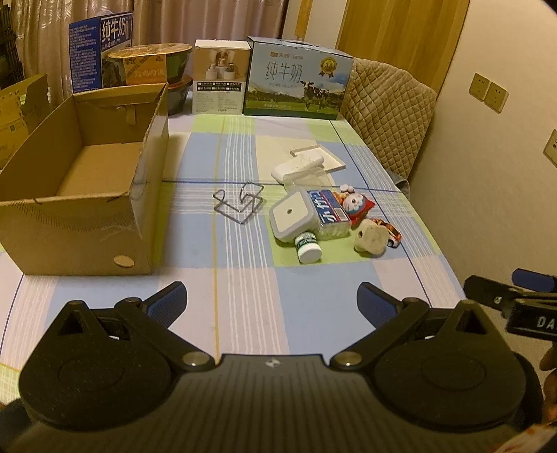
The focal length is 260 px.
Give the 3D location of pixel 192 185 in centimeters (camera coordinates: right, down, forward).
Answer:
(-13.4, -5.9, 42.0)

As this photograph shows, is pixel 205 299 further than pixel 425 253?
No

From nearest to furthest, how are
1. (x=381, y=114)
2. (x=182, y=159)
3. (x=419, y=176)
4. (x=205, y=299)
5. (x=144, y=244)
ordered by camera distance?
(x=144, y=244), (x=205, y=299), (x=182, y=159), (x=381, y=114), (x=419, y=176)

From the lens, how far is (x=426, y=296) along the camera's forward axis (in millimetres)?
328

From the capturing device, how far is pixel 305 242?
0.335 m

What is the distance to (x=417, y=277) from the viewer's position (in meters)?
0.354

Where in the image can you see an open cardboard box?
(80, 194)

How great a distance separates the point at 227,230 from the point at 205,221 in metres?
0.036

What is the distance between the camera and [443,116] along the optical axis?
818mm

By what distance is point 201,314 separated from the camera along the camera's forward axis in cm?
26.9

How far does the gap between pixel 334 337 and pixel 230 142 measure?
0.429 metres

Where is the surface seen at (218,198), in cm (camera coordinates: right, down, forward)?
(-8.5, -3.6, 40.8)

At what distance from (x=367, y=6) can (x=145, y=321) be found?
92.1cm

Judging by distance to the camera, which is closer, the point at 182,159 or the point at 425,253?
the point at 425,253

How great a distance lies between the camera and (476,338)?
54 millimetres

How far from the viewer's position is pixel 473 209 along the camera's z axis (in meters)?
0.727

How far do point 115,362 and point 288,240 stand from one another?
305 mm

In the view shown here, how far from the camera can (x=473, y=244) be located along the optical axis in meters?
0.726

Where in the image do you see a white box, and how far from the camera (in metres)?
(221, 81), 0.559 metres
